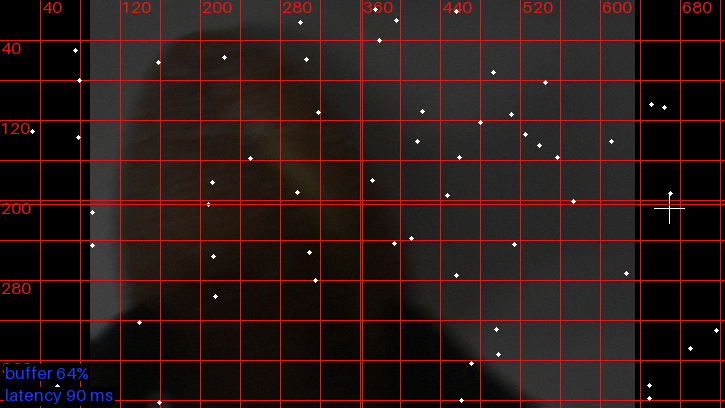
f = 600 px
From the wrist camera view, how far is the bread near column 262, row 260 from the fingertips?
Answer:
about 0.8 inches
